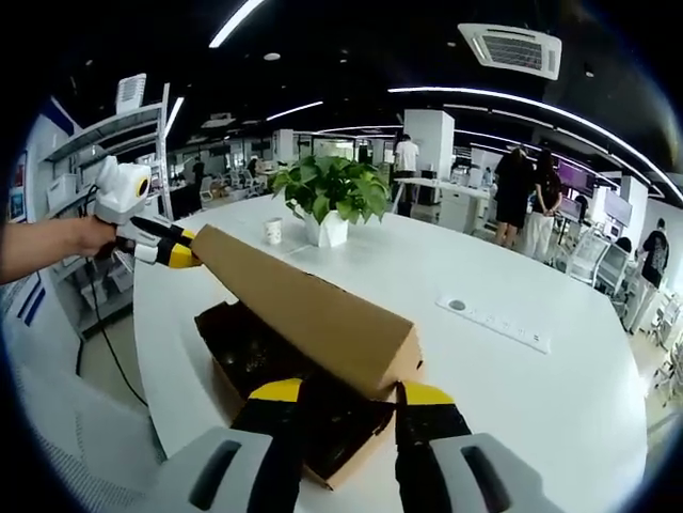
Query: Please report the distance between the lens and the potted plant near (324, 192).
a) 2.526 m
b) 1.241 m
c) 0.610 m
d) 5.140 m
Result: c
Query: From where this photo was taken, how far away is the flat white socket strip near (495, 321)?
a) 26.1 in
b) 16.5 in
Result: b
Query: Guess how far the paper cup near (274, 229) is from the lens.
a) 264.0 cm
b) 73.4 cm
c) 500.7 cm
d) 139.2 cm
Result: b
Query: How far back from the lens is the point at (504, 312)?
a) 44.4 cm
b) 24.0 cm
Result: a
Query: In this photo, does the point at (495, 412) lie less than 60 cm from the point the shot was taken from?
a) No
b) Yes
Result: b
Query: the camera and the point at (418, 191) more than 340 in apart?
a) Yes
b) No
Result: b
